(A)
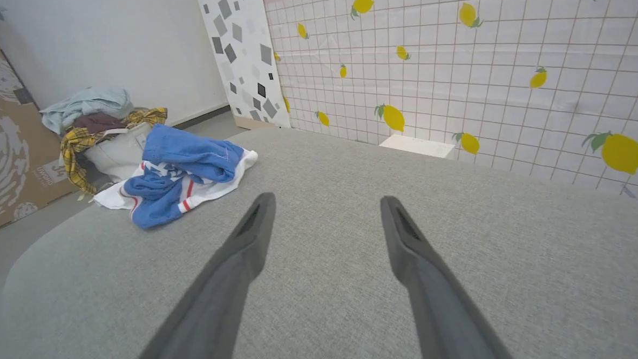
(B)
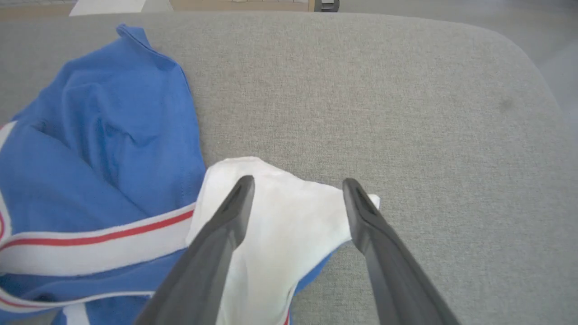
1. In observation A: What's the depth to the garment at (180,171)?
~13.6 inches
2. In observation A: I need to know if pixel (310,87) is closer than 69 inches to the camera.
yes
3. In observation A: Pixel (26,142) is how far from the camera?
~43.6 inches
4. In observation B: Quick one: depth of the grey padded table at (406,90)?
~9.0 inches
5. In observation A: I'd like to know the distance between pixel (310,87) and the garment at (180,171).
~33.7 inches
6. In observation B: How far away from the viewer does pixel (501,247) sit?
~7.1 inches
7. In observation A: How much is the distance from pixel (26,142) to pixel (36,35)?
~21.4 inches
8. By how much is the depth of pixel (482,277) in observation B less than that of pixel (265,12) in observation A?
35.0 inches
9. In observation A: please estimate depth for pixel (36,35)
~46.9 inches
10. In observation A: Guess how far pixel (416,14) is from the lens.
~28.2 inches
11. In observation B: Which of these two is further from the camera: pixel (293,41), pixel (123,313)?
pixel (293,41)
